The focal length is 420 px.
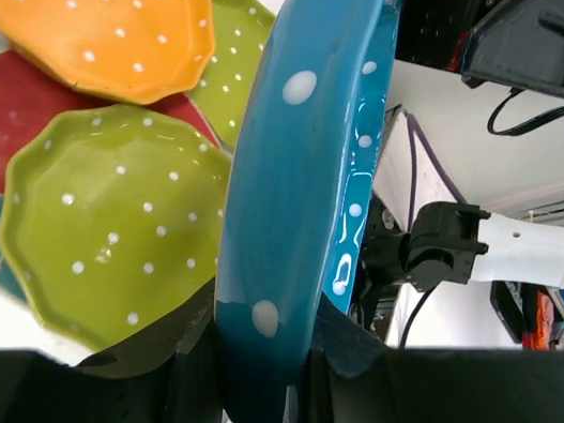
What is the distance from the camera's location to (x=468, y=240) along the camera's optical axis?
42.8cm

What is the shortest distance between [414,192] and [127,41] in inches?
19.91

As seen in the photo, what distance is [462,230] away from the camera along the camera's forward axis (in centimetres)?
44.1

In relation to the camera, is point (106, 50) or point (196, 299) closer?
point (196, 299)

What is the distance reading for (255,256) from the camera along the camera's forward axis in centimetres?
8.6

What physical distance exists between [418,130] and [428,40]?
1.773 feet

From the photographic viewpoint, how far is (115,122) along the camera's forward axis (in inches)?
12.23

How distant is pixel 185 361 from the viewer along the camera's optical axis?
0.072m

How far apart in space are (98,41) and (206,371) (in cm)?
28.9

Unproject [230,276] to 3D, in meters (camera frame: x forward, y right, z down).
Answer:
(0.089, -0.011, 0.014)

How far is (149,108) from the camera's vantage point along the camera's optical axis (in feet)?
1.105

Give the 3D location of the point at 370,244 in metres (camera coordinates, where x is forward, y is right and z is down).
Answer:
(0.524, 0.111, 0.042)

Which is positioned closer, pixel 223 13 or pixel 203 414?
pixel 203 414

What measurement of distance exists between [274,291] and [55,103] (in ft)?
0.909

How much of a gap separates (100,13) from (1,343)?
237mm

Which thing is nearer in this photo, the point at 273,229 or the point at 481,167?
the point at 273,229

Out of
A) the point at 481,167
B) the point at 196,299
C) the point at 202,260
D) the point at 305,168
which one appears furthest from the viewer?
the point at 481,167

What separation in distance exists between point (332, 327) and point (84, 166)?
253mm

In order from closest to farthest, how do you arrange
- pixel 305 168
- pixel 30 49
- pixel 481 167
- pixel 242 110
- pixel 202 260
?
1. pixel 305 168
2. pixel 30 49
3. pixel 202 260
4. pixel 242 110
5. pixel 481 167

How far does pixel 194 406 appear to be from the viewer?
0.257 feet

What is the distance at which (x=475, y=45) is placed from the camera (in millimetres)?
141

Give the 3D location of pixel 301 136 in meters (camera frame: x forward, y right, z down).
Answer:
(0.082, 0.004, -0.014)

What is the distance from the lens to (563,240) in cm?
41.1
